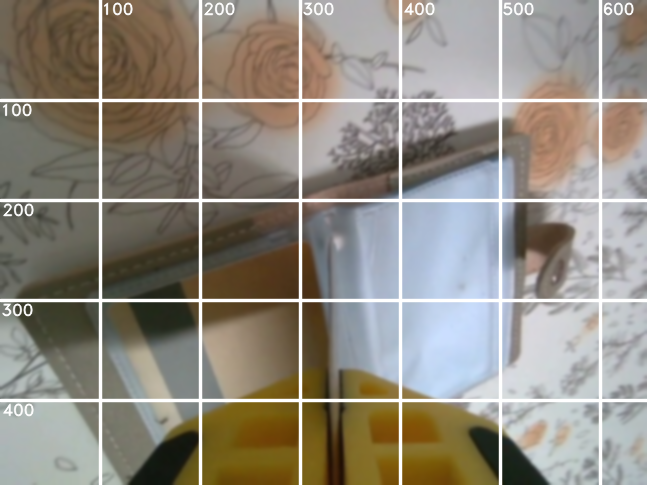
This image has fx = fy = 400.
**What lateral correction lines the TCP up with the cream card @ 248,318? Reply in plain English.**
2.5 centimetres left to line up with the cream card @ 248,318.

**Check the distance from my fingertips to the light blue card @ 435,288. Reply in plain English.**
Close to 5.8 centimetres.

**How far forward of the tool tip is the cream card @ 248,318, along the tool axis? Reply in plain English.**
About 2.5 centimetres, forward only.

